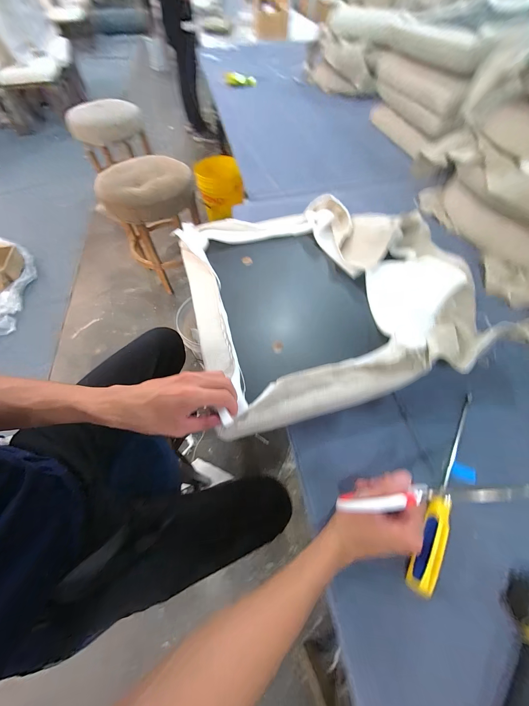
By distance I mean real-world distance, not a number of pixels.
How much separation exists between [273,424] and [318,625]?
36.54 inches

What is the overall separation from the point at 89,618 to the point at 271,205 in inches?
37.63

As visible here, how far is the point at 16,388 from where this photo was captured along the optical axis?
0.301 m

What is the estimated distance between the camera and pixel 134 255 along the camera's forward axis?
57.22 inches

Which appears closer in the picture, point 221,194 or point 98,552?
point 98,552

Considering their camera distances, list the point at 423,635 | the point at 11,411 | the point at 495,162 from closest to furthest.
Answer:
the point at 11,411
the point at 423,635
the point at 495,162

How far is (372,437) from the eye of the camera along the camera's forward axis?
40.3 cm

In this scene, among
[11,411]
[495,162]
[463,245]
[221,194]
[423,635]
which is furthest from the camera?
[221,194]

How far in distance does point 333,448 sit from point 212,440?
33.43 inches

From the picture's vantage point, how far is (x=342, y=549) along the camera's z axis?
28.8 centimetres

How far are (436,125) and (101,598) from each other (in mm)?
1314

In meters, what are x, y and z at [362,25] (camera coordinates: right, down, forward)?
(0.387, -1.287, 1.001)

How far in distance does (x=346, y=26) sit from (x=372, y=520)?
1.709 m

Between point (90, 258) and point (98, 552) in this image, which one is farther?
point (90, 258)

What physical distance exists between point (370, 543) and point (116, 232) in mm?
2440

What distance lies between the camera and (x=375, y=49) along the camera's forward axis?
1003mm

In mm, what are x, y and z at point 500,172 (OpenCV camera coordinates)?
(484, -370, 521)

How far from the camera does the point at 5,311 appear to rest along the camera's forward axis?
1.482m

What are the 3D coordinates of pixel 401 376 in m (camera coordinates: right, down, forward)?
(0.207, 0.035, 0.385)

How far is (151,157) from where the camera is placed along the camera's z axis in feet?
4.169

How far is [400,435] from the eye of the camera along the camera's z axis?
0.399 metres

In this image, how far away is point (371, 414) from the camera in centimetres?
41.7

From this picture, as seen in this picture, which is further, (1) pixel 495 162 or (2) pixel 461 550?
(1) pixel 495 162
